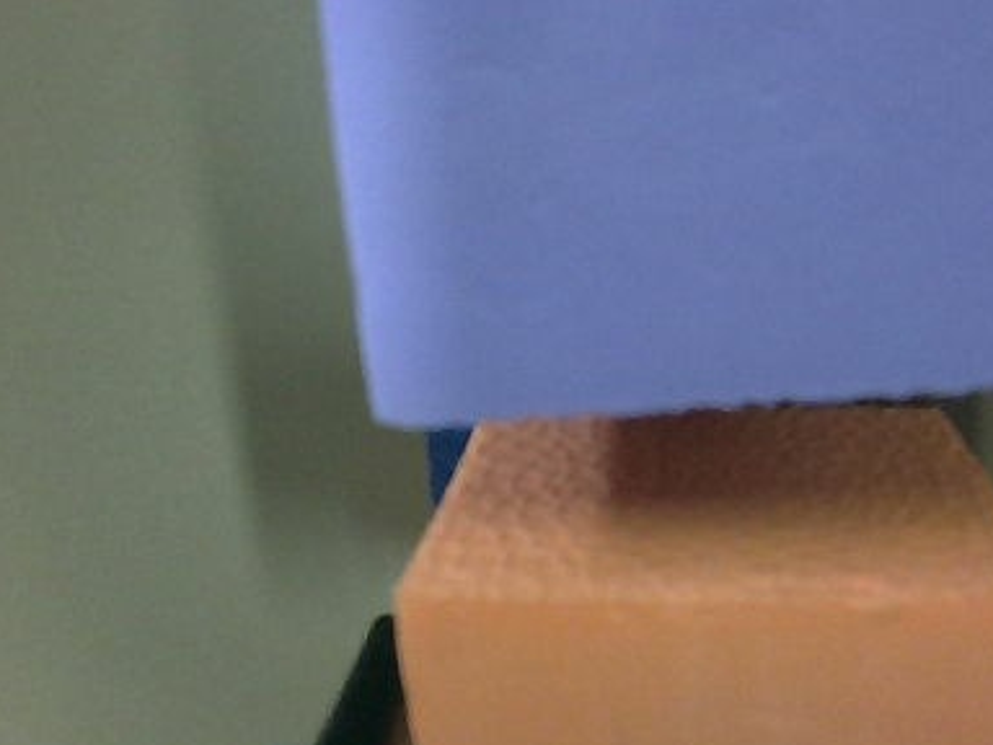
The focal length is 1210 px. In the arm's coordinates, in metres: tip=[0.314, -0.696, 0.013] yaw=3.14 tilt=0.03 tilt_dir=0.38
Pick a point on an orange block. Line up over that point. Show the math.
Orange block: at (740, 733)
Spot straight below the gripper: (718, 659)
Error right in the picture ≈ 0.002 m
Error up in the picture ≈ 0.017 m, after correcting for the viewing angle (in raw pixels, the point is below the landing spot)
Picture right, in the arm's axes = (cos(yaw), sin(yaw)) = (cos(3.14), sin(3.14)) = (-1.000, 0.002)
Picture up, in the arm's axes = (-sin(yaw), cos(yaw)) = (-0.002, -1.000)
Move = error right × picture right + error up × picture up = 0.002 × (-1.000, 0.002) + 0.017 × (-0.002, -1.000) = (-0.002, -0.017) m
Target = tip + move = (0.314, -0.696) + (-0.002, -0.017) = (0.312, -0.713) m
Length of the move = √((-0.002)² + (-0.017)²) = 0.017 m
Lined up before the move (within 0.02 m)? 0.017 < 0.02, so yes
